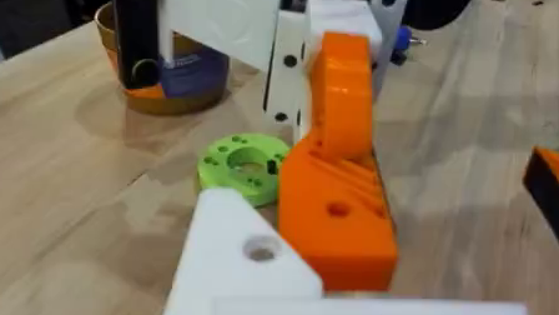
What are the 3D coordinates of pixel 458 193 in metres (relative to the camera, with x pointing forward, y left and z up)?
(0.409, -0.166, -0.033)

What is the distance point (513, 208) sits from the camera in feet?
1.289

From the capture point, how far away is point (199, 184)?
0.430 metres

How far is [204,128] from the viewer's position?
50.2 centimetres

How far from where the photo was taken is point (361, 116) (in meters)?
0.175

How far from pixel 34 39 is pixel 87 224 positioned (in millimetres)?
2764

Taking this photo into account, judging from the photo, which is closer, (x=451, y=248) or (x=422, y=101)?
(x=451, y=248)

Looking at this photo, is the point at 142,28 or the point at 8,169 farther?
the point at 8,169

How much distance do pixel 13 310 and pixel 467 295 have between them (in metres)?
0.320

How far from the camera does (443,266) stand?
1.139 feet

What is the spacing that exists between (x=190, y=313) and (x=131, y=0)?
0.250m

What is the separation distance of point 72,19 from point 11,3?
2.465 feet

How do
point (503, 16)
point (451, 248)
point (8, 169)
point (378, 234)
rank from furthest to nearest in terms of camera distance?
point (503, 16) → point (8, 169) → point (451, 248) → point (378, 234)

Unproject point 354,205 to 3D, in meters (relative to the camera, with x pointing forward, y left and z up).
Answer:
(0.160, -0.027, -0.017)

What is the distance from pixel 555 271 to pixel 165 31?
0.344 meters

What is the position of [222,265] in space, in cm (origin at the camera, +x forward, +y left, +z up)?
(12.5, 1.5, -2.9)

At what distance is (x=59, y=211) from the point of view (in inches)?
16.08

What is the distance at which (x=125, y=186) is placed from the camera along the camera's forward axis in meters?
0.431

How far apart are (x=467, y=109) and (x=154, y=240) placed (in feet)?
1.224

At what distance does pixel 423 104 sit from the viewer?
529mm

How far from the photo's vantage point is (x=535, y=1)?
0.794m

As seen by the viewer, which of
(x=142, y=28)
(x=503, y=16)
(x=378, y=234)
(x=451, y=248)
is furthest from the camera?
(x=503, y=16)

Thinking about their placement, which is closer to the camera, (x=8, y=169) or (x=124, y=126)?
(x=8, y=169)
